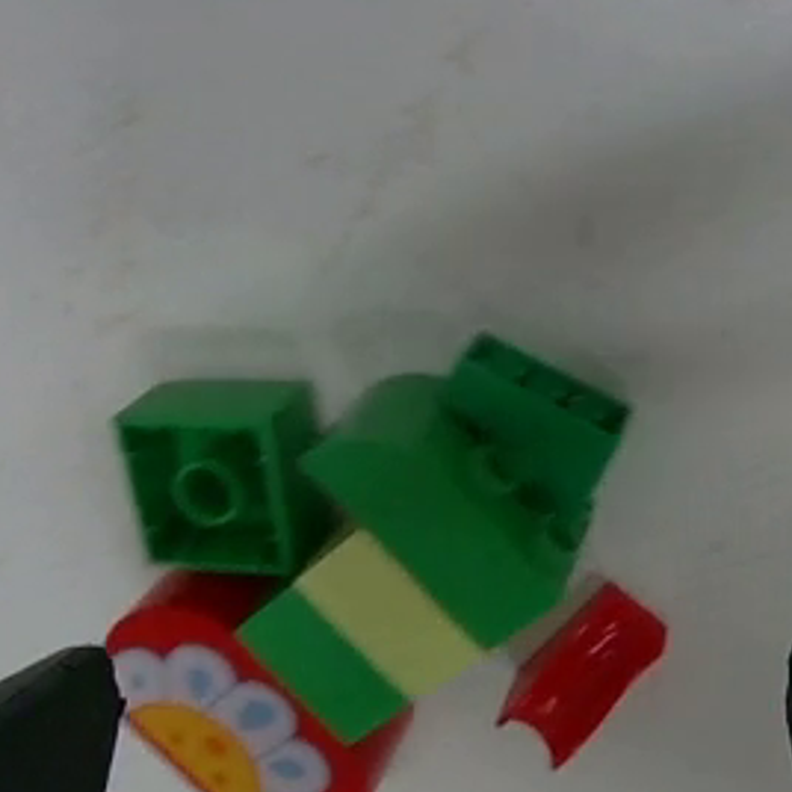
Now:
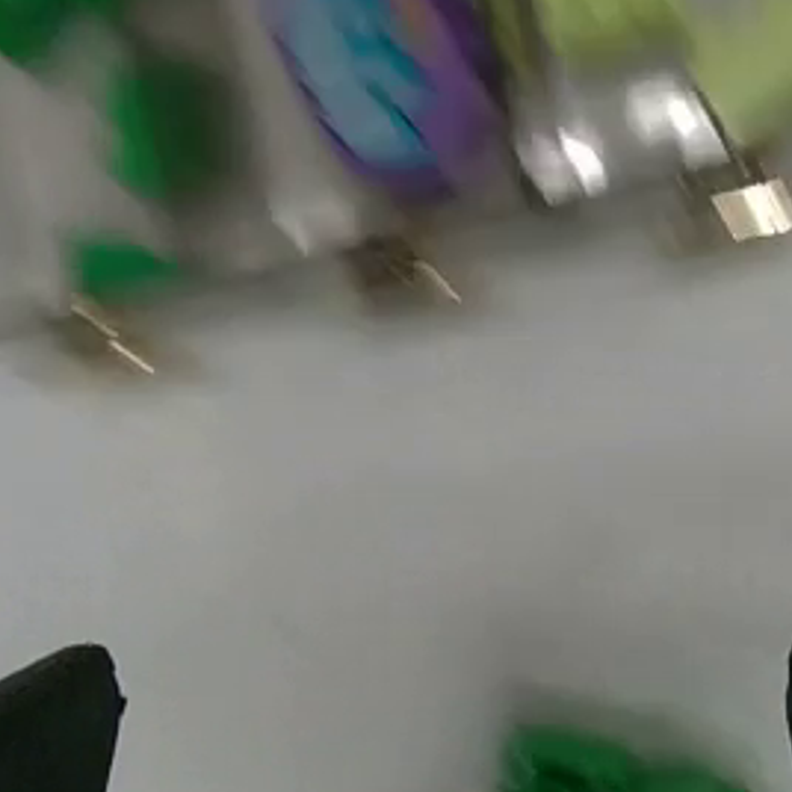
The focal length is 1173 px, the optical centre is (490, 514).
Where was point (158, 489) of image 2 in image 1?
out of view
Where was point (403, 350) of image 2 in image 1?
out of view
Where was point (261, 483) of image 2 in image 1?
out of view
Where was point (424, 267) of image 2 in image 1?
out of view
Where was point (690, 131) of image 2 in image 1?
out of view
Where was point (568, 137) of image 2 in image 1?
out of view
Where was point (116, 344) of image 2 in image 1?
out of view
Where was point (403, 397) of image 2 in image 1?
out of view
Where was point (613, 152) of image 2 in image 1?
out of view
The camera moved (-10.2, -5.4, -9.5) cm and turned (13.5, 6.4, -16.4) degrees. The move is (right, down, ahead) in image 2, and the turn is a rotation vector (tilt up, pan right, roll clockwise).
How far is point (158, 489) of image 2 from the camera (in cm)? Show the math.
In image 1: out of view, so can't triangulate
Depth ≈ 33.9 cm
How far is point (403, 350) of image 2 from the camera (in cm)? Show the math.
In image 1: out of view, so can't triangulate
Depth ≈ 31.4 cm
